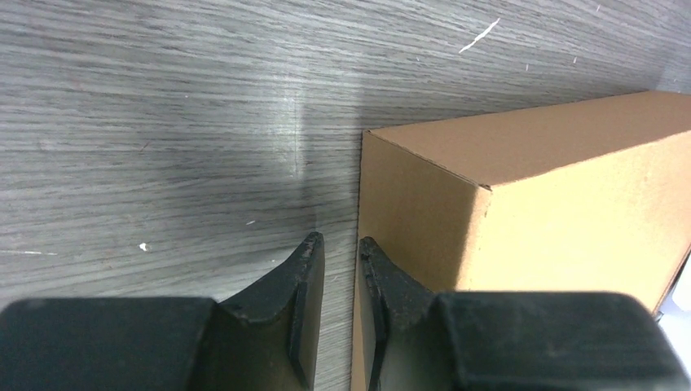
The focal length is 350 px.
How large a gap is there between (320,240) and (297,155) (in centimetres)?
3.4

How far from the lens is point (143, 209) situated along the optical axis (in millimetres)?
113

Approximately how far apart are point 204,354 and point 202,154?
0.302 feet

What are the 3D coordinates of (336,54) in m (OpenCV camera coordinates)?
(-0.003, -0.051, 0.125)

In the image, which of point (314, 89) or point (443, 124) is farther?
point (443, 124)

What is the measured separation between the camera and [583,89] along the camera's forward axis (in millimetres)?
213

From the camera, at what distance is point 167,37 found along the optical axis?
0.10 metres

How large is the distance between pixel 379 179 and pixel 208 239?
0.07 m

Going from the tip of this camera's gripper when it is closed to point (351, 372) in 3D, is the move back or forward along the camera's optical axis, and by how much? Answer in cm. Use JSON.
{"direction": "forward", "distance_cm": 5.8}

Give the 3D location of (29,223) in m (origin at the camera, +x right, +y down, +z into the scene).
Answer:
(-0.089, 0.007, 0.098)

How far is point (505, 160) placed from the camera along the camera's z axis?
0.11 metres

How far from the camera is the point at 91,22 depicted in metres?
0.09

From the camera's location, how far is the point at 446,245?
11.0 centimetres

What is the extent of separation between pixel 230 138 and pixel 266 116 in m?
0.01

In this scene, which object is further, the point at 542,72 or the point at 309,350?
the point at 542,72

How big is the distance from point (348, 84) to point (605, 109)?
15.7 cm

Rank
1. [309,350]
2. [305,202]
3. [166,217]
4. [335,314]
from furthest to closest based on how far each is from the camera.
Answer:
1. [335,314]
2. [305,202]
3. [166,217]
4. [309,350]

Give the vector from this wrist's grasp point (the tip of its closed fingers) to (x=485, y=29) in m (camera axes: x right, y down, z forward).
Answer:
(0.065, -0.092, 0.006)

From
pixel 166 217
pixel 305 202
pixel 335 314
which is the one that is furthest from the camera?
pixel 335 314

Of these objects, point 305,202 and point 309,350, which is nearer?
point 309,350

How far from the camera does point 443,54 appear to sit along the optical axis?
0.15 metres

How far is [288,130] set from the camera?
127 mm

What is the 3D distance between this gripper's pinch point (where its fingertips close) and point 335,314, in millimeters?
53

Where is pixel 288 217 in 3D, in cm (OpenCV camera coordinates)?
(-2.3, 0.8, 14.3)

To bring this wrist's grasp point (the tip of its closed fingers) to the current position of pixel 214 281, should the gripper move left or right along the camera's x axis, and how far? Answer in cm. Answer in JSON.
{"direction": "left", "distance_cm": 4.9}

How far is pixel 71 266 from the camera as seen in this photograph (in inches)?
4.27

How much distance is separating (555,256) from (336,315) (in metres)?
0.10
